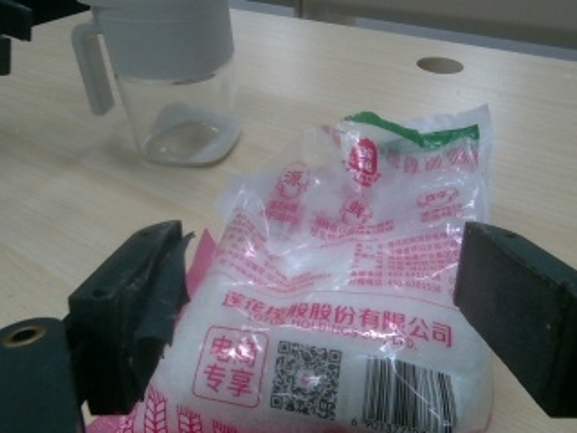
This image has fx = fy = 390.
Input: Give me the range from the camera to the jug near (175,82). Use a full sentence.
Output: Relative to the camera, the jug near (175,82) sits at a depth of 0.238 m.
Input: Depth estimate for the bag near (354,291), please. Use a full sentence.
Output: The photo places the bag near (354,291) at a depth of 0.146 m.
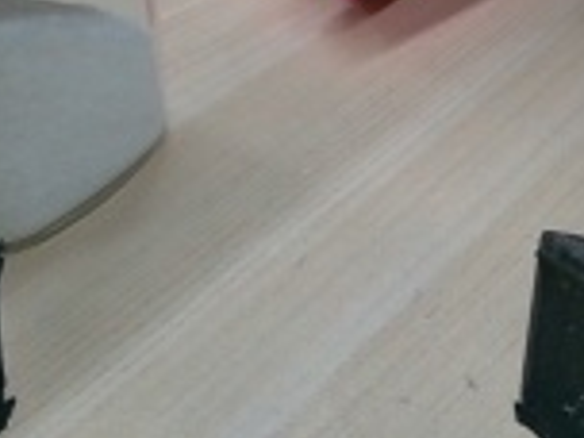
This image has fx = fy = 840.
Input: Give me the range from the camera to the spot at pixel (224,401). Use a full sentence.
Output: Relative to the camera, the spot at pixel (224,401) sits at a depth of 0.159 m.
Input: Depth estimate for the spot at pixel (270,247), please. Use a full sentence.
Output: The photo places the spot at pixel (270,247) at a depth of 0.191 m.
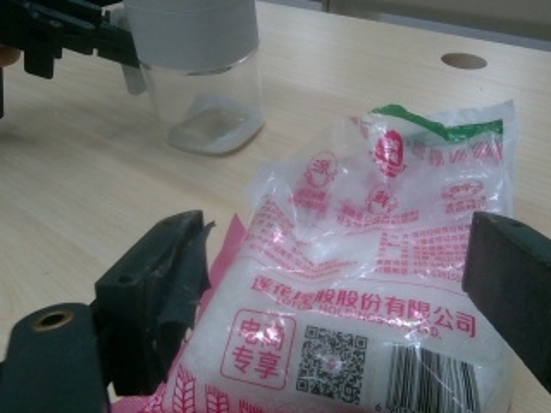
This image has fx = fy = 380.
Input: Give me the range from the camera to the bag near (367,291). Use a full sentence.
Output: Relative to the camera, the bag near (367,291) sits at a depth of 0.135 m.
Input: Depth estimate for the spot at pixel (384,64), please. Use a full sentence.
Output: The photo places the spot at pixel (384,64) at a depth of 0.408 m.
